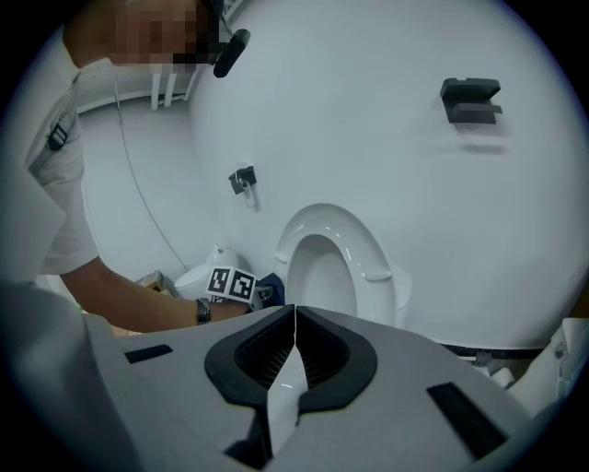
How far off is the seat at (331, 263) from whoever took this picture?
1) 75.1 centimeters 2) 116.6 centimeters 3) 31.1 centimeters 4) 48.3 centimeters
3)
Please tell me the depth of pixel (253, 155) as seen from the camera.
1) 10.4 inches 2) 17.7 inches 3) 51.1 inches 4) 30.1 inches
4)
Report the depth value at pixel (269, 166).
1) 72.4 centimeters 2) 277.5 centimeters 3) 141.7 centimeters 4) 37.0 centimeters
1)
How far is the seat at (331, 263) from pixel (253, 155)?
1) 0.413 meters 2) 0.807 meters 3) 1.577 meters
2)
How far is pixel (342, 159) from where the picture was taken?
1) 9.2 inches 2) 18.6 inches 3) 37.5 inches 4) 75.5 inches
2)
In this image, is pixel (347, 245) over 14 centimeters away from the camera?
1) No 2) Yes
2)
